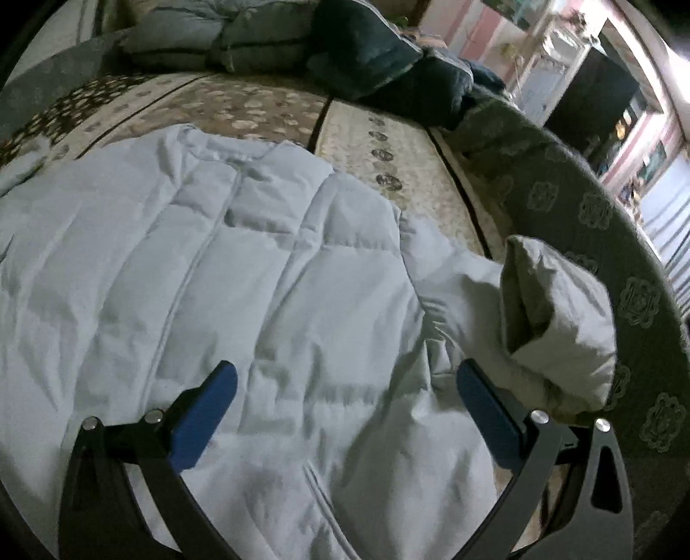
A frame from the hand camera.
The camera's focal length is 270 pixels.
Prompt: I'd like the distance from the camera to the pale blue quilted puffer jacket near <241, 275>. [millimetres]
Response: Its depth is about 190 mm.

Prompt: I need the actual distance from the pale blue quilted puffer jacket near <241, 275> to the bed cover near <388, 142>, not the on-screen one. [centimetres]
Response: They're about 49.2 cm apart.

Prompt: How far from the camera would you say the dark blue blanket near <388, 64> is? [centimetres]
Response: Looks like 56.4 cm.

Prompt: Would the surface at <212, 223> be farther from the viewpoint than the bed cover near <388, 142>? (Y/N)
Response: N

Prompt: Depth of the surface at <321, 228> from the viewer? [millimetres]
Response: It's roughly 258 mm from the lens.

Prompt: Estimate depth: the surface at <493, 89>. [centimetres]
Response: 83.6 cm from the camera.

